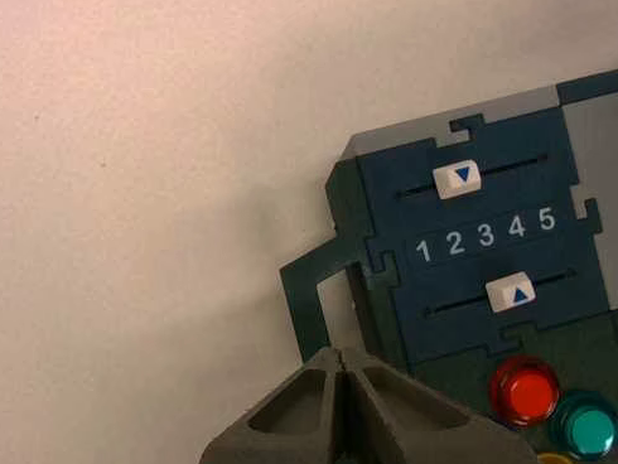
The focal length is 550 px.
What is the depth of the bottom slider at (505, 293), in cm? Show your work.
Actual size ≈ 2.0 cm
Edge pixels: (489, 299), (533, 284)
Size in the image = sqrt((533 - 489)^2 + (299 - 284)^2) = 46 px
Depth = focal length * actual size / size in the image = 550 * 2.0 / 46 = 23.9 cm
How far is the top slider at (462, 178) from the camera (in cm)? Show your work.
Actual size ≈ 2.0 cm
Edge pixels: (436, 184), (480, 174)
Size in the image = sqrt((480 - 436)^2 + (184 - 174)^2) = 45 px
Depth = focal length * actual size / size in the image = 550 * 2.0 / 45 = 24.4 cm
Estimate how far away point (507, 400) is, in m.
0.247
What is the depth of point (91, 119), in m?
0.332
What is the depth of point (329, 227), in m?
0.337
